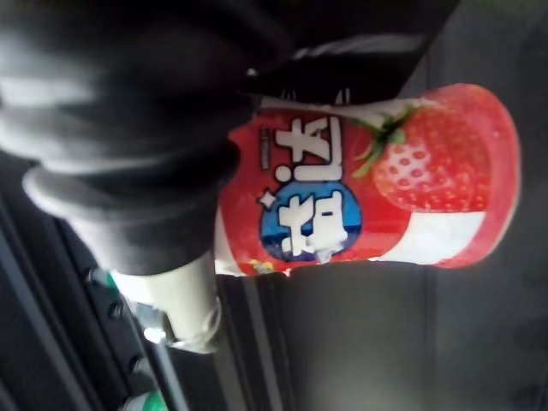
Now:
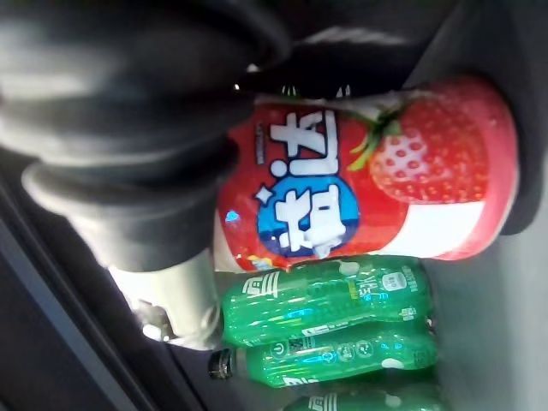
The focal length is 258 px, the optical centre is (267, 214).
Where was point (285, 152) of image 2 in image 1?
moved
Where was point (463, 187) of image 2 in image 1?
moved
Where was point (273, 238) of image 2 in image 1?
moved
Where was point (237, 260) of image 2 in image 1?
on the gripper
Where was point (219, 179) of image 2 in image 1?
on the gripper
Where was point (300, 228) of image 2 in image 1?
moved
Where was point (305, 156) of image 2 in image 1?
moved
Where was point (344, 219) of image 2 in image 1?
moved
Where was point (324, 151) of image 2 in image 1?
moved
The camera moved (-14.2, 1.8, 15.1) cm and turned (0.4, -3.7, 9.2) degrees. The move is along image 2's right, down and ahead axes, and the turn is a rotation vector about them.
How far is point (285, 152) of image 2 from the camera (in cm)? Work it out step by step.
Same point in image 1: it moved, so can't triangulate
Depth by eye ~ 7.8 cm
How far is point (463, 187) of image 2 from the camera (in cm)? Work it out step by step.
Same point in image 1: it moved, so can't triangulate
Depth by eye ~ 7.6 cm
